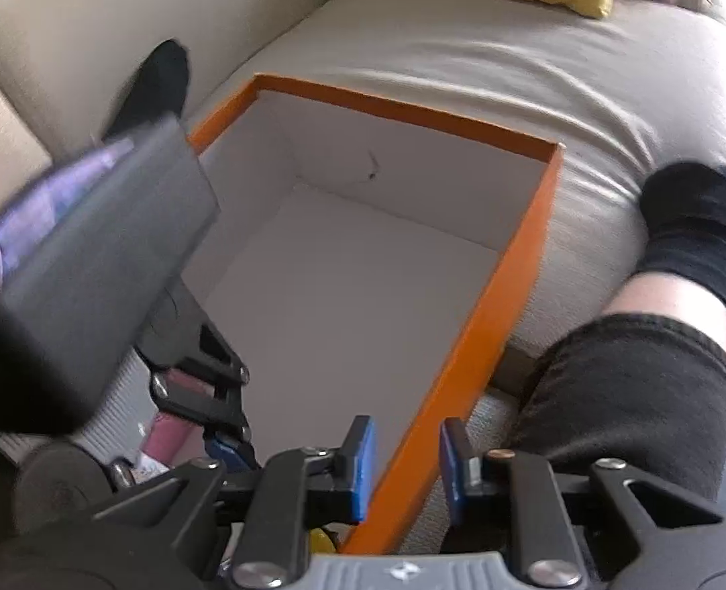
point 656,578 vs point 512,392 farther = Point 512,392.
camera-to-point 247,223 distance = 343 millimeters.
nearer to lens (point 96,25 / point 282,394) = Point 282,394.
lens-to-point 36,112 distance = 433 millimeters.
